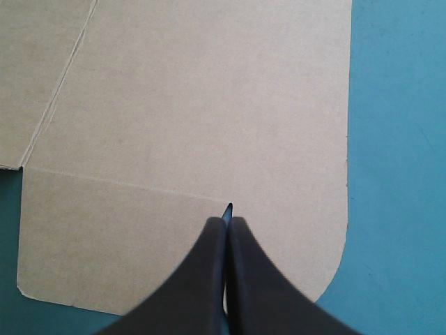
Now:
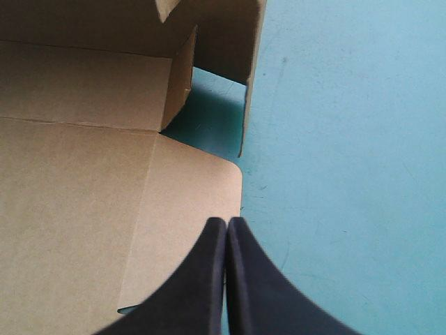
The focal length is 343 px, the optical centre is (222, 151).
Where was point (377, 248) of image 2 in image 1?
[385, 218]
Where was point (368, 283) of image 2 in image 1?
[374, 254]
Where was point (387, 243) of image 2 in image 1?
[396, 212]
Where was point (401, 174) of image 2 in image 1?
[417, 140]
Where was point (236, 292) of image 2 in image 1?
on the gripper
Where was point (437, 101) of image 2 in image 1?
out of view
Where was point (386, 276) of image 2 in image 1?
[393, 247]
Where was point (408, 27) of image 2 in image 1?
out of view
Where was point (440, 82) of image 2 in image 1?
out of view
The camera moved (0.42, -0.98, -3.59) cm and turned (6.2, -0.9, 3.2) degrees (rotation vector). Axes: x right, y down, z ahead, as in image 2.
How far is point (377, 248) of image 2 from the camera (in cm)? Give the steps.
Match in image 1: (385, 218)
Lens distortion: small
Without the rotation = (385, 218) rotated by (-6.2, 0.9, -3.2) degrees = (401, 248)
Disparity in x = 401 - 377 = 24 px
Pixels from centre = 401 - 222 = 179 px
Depth = (focal length * move right - pixels from centre * move ahead) / disparity = (343 * 0.42 - 179 * (-3.59)) / 24 = (144.06 - (-642.61)) / 24 = 786.67 / 24 = 32.8 cm
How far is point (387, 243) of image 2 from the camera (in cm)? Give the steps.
Match in image 1: (396, 212)
Lens distortion: small
Without the rotation = (396, 212) rotated by (-6.2, 0.9, -3.2) degrees = (411, 241)
Disparity in x = 411 - 387 = 24 px
Pixels from centre = 411 - 222 = 189 px
Depth = (focal length * move right - pixels from centre * move ahead) / disparity = (343 * 0.42 - 189 * (-3.59)) / 24 = (144.06 - (-678.51)) / 24 = 822.57 / 24 = 34.3 cm
